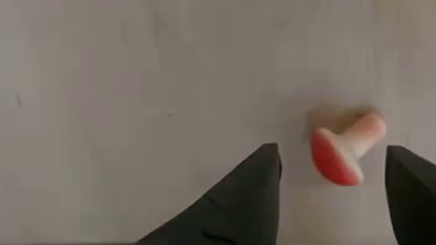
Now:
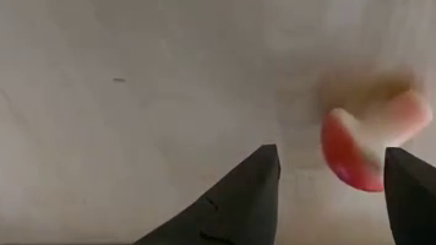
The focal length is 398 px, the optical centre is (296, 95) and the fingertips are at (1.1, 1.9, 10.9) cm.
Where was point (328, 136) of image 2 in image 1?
[316, 147]
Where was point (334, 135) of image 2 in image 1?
[321, 145]
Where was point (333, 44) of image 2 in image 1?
[314, 82]
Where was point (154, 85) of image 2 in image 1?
[189, 116]
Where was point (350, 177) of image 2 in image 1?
[336, 176]
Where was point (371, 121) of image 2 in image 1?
[345, 137]
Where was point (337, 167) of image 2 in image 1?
[325, 170]
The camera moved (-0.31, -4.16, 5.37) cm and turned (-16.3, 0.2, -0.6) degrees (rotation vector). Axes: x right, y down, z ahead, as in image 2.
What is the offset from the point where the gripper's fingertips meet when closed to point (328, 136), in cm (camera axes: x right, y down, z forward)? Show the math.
Same point in image 1: (316, 147)
Lens distortion: small
With the camera's turn undone = (316, 147) rotated by (16.3, -0.2, 0.6) degrees = (315, 33)
Parallax in y = 33 - 136 = -103 px
Pixels from centre = 33 - 95 = -62 px
Depth = (focal length * move down - pixels from centre * move ahead) / parallax = (398 * (-4.16) - (-62) * 5.37) / (-103) = (-1655.68 - (-332.94)) / (-103) = -1322.74 / (-103) = 12.8 cm
Right of the camera = (x - centre x) * depth / focal length = (328 - 296) * 12.8 / 398 = 1.0 cm
Down from the camera = (y - centre y) * depth / focal length = (136 - 95) * 12.8 / 398 = 1.3 cm
From the fingertips = (right, down, depth) - fingertips = (1.0, 1.3, 12.8) - (1.1, 1.9, 10.9) = (-0.1, -0.6, 1.9) cm
Is that point where the fingertips would close? no
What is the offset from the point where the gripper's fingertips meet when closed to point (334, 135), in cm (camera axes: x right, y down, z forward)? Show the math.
Same point in image 1: (321, 145)
Lens distortion: small
With the camera's turn undone = (321, 145) rotated by (16.3, -0.2, 0.6) degrees = (320, 31)
Parallax in y = 31 - 135 = -104 px
Pixels from centre = 31 - 95 = -64 px
Depth = (focal length * move down - pixels from centre * move ahead) / parallax = (398 * (-4.16) - (-64) * 5.37) / (-104) = (-1655.68 - (-343.68)) / (-104) = -1312 / (-104) = 12.6 cm
Right of the camera = (x - centre x) * depth / focal length = (334 - 296) * 12.6 / 398 = 1.2 cm
Down from the camera = (y - centre y) * depth / focal length = (135 - 95) * 12.6 / 398 = 1.3 cm
From the fingertips = (right, down, depth) - fingertips = (1.2, 1.3, 12.6) - (1.1, 1.9, 10.9) = (0.1, -0.6, 1.7) cm
Is that point where the fingertips would close? no
